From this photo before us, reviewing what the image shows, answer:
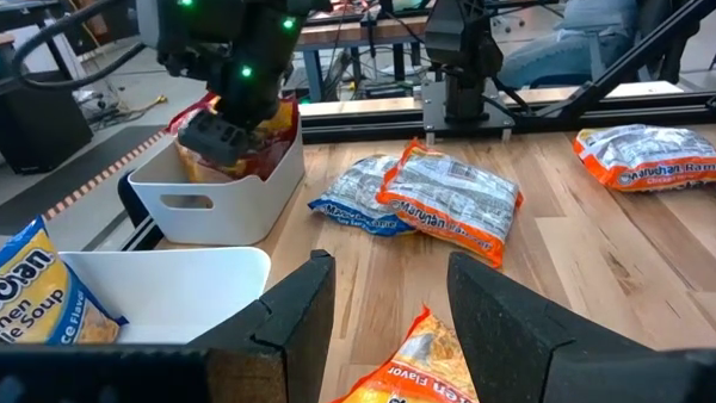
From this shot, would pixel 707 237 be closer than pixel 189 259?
No

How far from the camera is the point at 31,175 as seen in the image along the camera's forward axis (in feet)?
8.94

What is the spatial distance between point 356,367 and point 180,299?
0.15m

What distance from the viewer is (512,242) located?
37.0cm

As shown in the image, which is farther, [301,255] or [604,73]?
[604,73]

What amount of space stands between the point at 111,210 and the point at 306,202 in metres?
2.21

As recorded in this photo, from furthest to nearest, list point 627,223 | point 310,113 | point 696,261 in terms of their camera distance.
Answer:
point 310,113 > point 627,223 > point 696,261

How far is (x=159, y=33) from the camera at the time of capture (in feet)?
0.89

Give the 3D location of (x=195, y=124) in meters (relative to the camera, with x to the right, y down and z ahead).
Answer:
(-0.142, -0.067, 0.339)

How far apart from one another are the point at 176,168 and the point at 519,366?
1.506 feet

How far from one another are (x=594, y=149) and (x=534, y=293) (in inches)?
17.00

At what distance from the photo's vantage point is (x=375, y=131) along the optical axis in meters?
0.59

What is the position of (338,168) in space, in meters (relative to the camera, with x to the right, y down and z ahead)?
(-0.027, -0.045, 0.534)

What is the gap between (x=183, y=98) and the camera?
3.83m

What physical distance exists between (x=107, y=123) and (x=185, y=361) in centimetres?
417.0

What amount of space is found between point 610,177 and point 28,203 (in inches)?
120.01

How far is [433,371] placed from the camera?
0.22 metres

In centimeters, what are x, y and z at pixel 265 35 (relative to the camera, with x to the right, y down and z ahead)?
(-7.6, -13.7, 31.9)

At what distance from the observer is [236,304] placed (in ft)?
0.99

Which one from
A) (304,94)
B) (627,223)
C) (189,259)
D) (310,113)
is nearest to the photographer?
(189,259)

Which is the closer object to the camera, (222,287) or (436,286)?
(222,287)

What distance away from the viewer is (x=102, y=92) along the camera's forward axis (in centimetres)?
383.3

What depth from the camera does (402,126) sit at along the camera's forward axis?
0.59m
